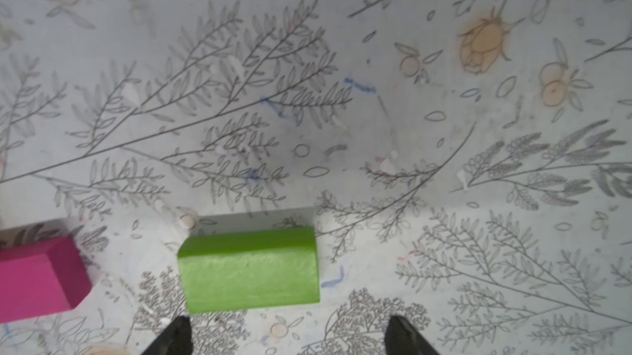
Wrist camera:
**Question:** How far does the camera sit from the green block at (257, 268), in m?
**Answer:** 0.121

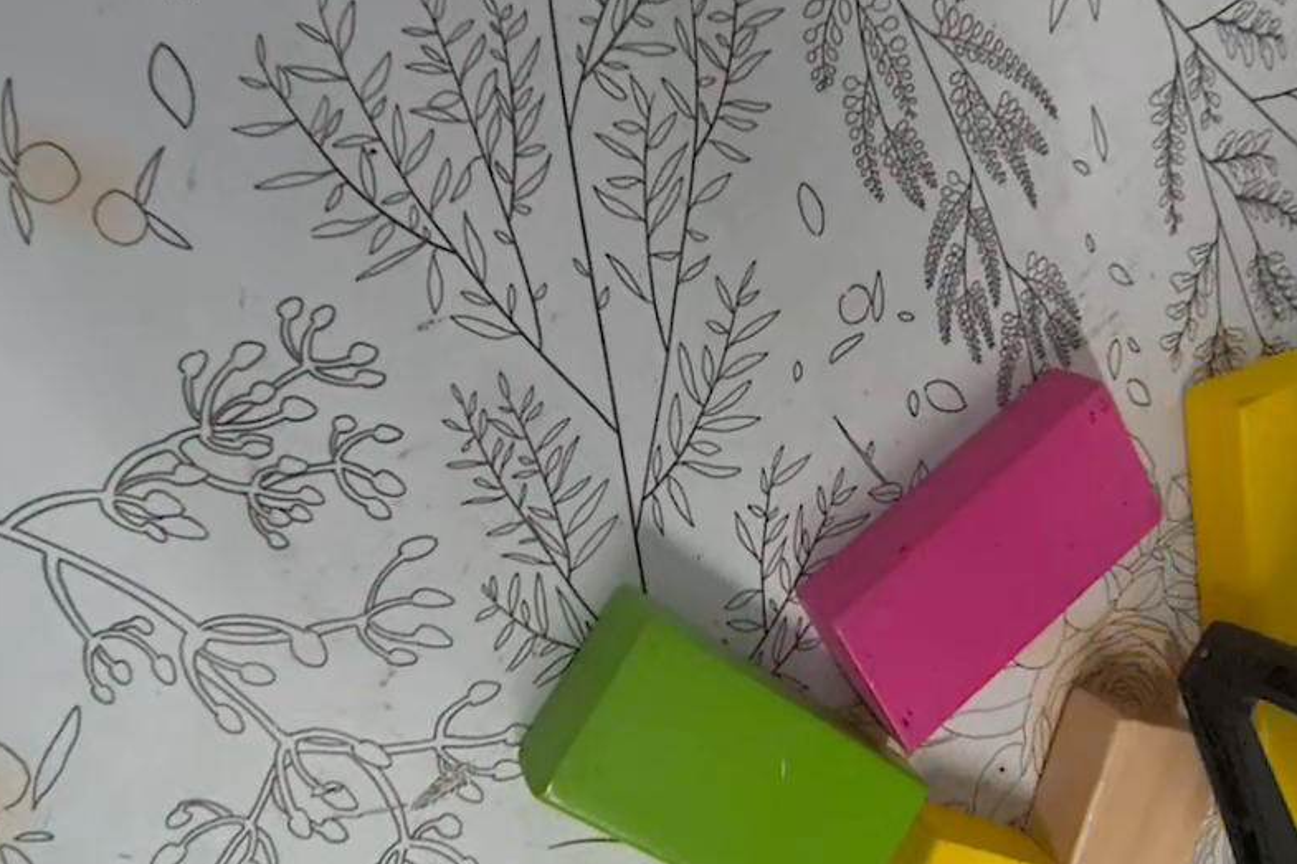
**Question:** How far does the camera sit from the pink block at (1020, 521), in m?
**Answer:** 0.185

